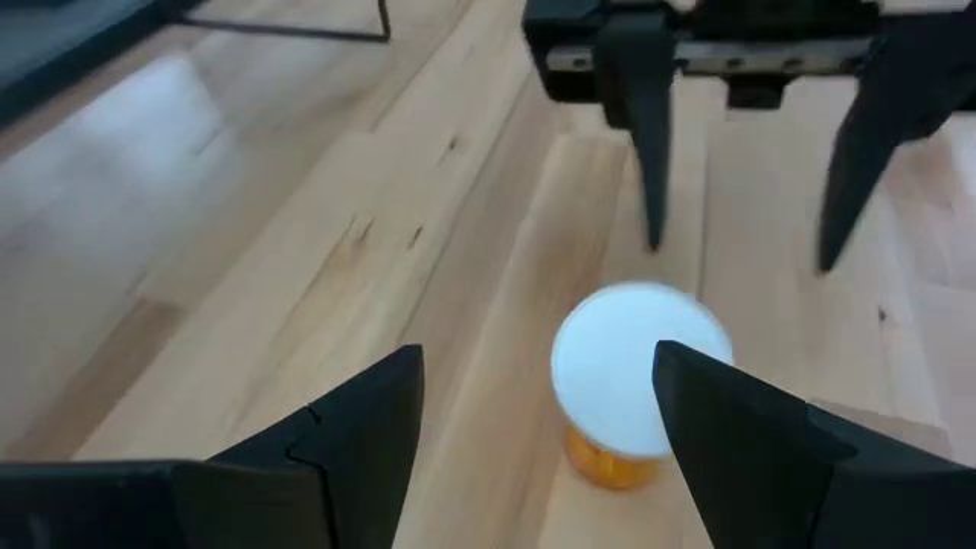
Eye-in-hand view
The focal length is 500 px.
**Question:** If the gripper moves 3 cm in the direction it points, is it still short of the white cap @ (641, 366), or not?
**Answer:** Nope.

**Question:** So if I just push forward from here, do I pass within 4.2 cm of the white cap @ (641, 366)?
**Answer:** Yep.

